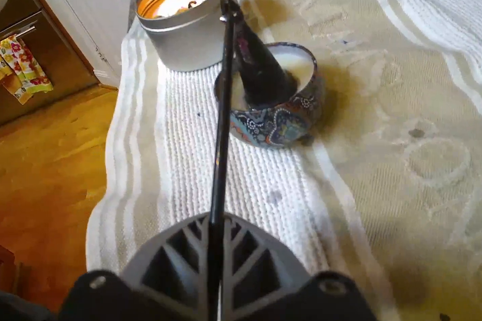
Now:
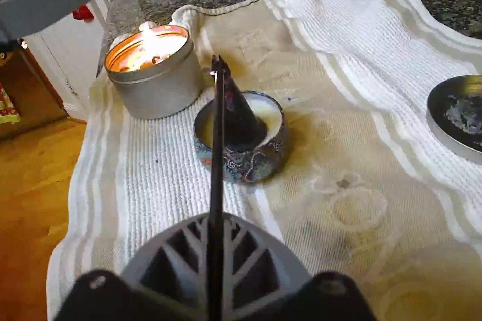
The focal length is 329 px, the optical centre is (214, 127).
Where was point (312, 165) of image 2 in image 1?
[376, 113]
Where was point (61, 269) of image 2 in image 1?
[101, 230]
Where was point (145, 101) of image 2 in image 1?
[182, 50]
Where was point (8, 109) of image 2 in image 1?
[40, 78]
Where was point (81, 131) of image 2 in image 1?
[112, 95]
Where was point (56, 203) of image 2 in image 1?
[92, 168]
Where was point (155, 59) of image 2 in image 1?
[191, 4]
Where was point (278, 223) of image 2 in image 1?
[343, 178]
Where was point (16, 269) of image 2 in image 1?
[55, 233]
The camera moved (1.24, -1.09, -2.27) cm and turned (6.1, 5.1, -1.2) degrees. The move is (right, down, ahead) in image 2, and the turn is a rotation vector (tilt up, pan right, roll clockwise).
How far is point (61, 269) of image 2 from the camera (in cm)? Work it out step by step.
Match in image 1: (101, 230)
Lens distortion: too large to triangulate
Depth ≈ 18.3 cm
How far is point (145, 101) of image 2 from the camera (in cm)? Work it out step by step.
Match in image 1: (182, 50)
Lens distortion: small
With the camera's turn undone = (182, 50) rotated by (-6.1, -5.1, 1.2) degrees = (154, 85)
Shift in y = 85 − 101 = -16 px
Pixels from centre = 85 − 127 = -42 px
Depth = (focal length × move down − pixels from centre × move ahead) / shift = (329 × (-1.09) − (-42) × (-2.27)) / (-16) = (-358.61 − 95.34) / (-16) = -453.95 / (-16) = 28.4 cm
